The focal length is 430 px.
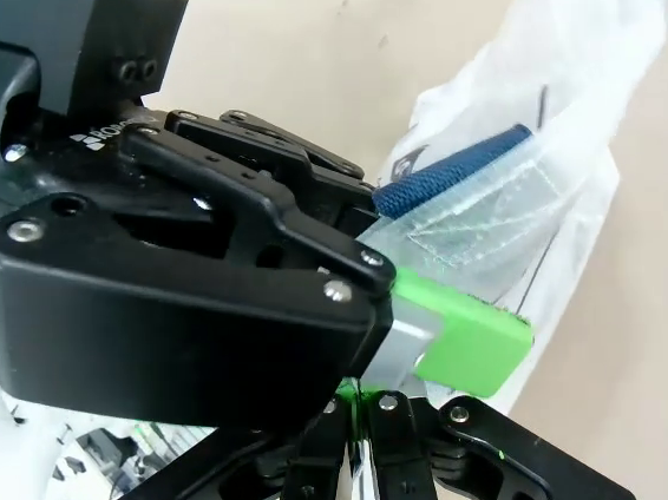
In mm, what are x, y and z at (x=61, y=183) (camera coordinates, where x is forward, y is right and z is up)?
(72, -53, 13)

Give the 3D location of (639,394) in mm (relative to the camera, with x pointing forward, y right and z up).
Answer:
(280, 256, -119)

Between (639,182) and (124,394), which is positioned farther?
(639,182)

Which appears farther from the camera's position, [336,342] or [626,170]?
[626,170]

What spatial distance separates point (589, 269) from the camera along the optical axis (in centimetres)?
30.4

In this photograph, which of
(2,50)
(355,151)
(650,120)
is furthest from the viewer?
(355,151)

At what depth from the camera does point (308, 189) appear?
13.5 centimetres

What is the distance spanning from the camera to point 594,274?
303 mm

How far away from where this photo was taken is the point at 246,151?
0.416 ft

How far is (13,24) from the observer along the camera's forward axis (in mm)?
65

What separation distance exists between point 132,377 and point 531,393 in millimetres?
340

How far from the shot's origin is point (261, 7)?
44.9cm

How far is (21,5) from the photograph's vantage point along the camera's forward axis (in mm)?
64

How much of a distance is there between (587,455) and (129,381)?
1.239 feet

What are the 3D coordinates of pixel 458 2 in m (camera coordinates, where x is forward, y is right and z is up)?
(0.352, 0.119, 0.237)

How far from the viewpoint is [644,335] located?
0.921ft

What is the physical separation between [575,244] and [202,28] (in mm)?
494

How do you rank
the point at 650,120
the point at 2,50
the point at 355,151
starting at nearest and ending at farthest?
the point at 2,50
the point at 650,120
the point at 355,151

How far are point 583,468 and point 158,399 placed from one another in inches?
3.55

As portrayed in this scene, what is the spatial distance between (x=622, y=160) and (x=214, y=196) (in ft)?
1.110

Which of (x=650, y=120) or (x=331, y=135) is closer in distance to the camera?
(x=650, y=120)

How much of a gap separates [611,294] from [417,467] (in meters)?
0.299

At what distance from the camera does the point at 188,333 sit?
6.5cm
